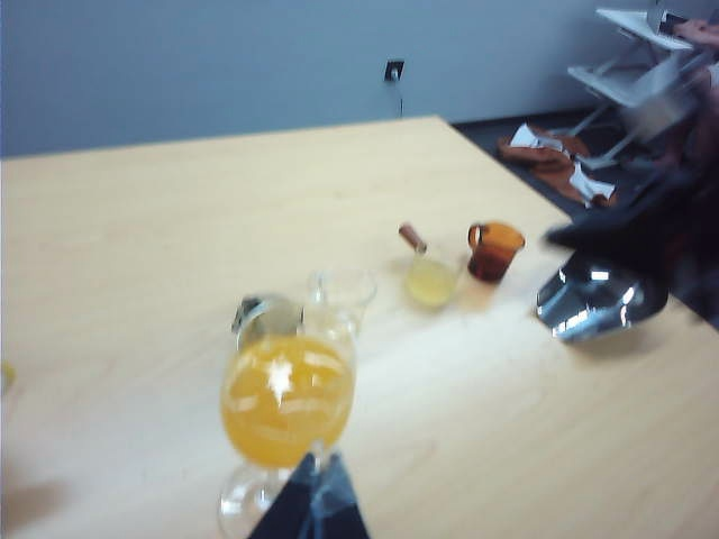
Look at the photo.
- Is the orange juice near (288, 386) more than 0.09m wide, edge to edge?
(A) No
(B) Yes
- A
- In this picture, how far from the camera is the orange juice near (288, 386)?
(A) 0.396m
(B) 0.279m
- B
